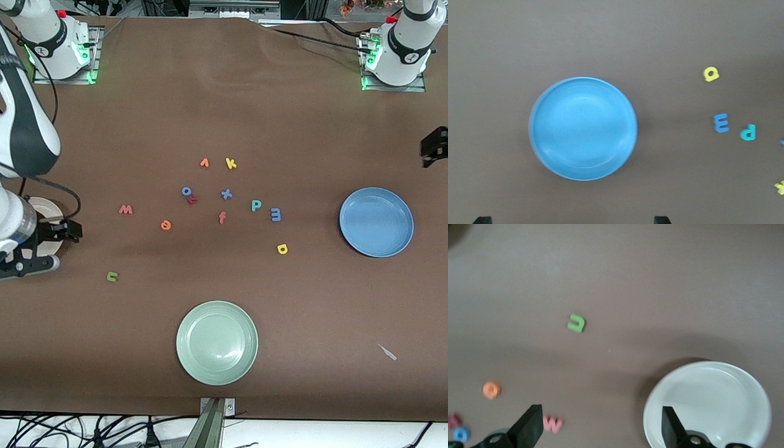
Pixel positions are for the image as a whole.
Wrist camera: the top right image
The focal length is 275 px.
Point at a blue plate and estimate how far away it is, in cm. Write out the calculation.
Position in the image: (583, 128)
Edges: (528, 128), (637, 128)
Size in pixels = 637 - 528 = 109 px
True size: about 20.0 cm
Distance = focal length * true size / size in pixels = 275 * 20.0 / 109 = 50.5 cm
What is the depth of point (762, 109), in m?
0.525
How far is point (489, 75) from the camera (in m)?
0.511
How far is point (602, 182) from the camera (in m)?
0.550
